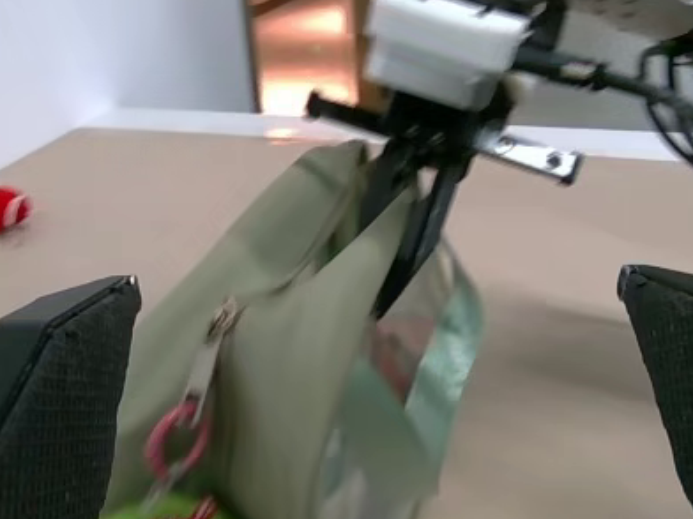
pixel [372, 117] depth	292 mm
distance pixel [45, 399] to pixel [421, 69]	210 mm
farther object (pixel [108, 466] | pixel [336, 159])	pixel [336, 159]
estimated depth of pixel [30, 479]	65 mm
real distance pixel [30, 479] to pixel [7, 378]	10 mm
sensor-to-pixel [45, 399] distance	70 mm
pixel [108, 466]–pixel [372, 117] distance	225 mm
distance camera to pixel [7, 378]	67 mm
